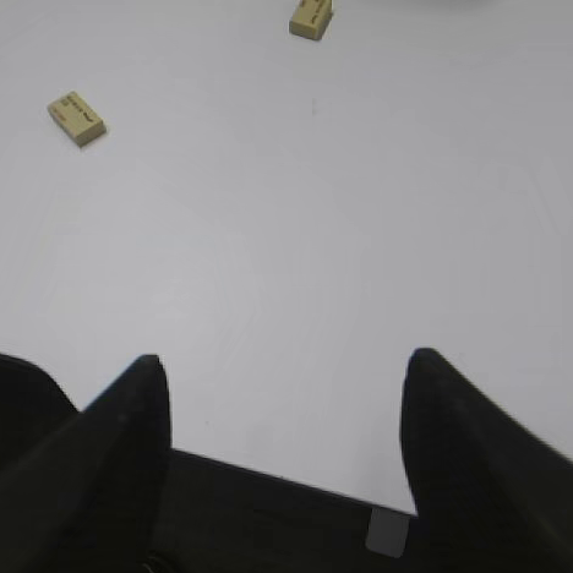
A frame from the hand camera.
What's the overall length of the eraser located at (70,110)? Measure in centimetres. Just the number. 3.4
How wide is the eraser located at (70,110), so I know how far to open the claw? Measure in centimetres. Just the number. 2.2
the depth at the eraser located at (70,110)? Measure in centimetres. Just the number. 38.0
